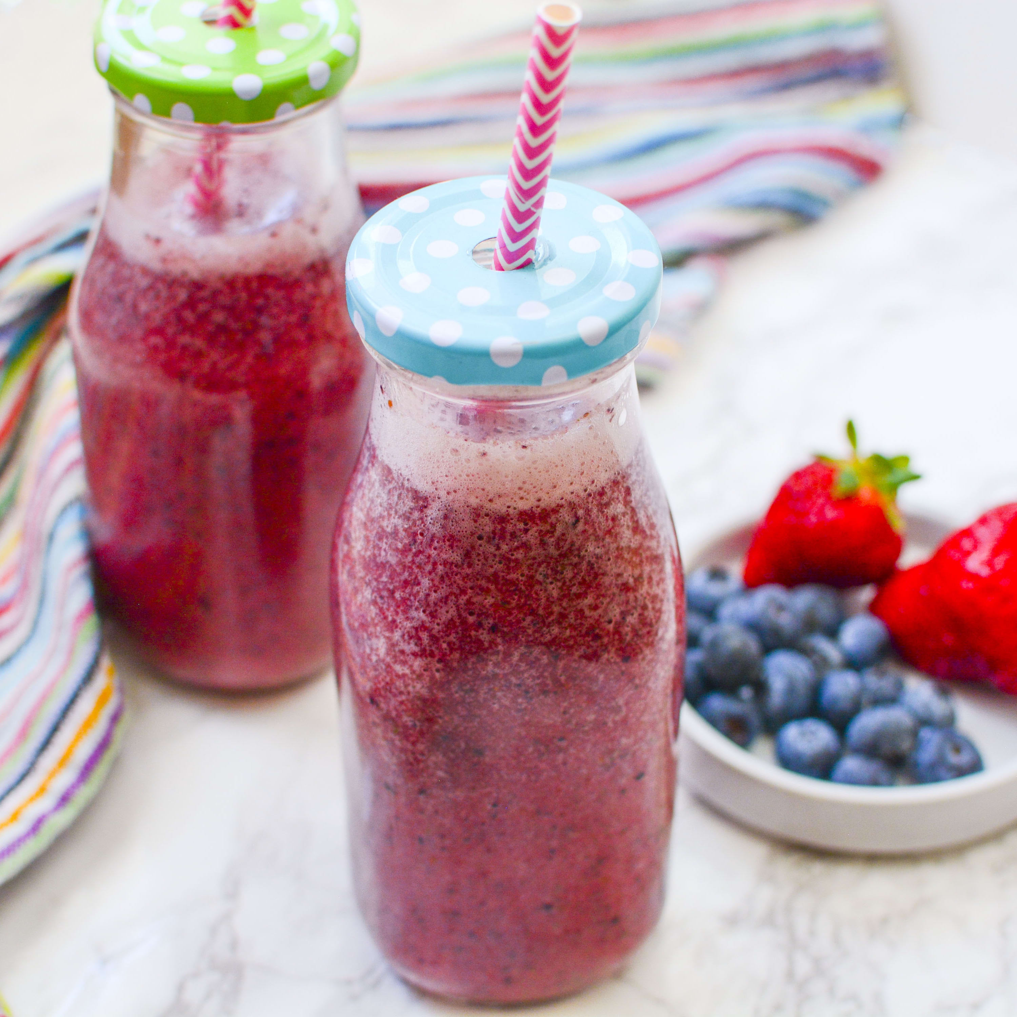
Q1. Judging by the image, how wide do you think the glass milk bottle @ column 510, row 600 is (mm)?
A1. 61

Q2. Measure the width of the paper straw @ column 207, row 176 from the image. Use mm.
A2. 6

Q3. Determine the distance from the blue polka dot lid @ column 501, row 308 to the strawberry @ column 832, row 524. Use mm.
A3. 147

Q4. What gripper opening do I need for the strawberry @ column 832, row 524 (mm)?
A4. 31

Q5. What is the maximum extent of the pile of blueberry @ column 816, row 684 (mm)?
A5. 72

Q6. How long is the blue polka dot lid @ column 501, row 308 physically (mm)?
A6. 50

